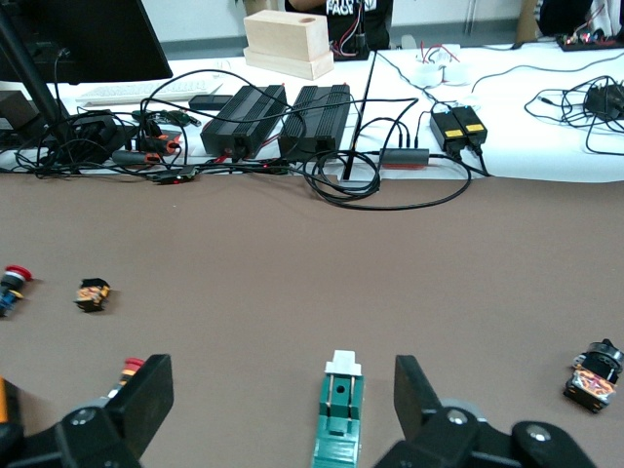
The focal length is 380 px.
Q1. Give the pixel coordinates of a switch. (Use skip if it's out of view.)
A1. (338,417)

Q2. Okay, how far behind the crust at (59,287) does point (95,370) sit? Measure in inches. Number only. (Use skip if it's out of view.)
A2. skip

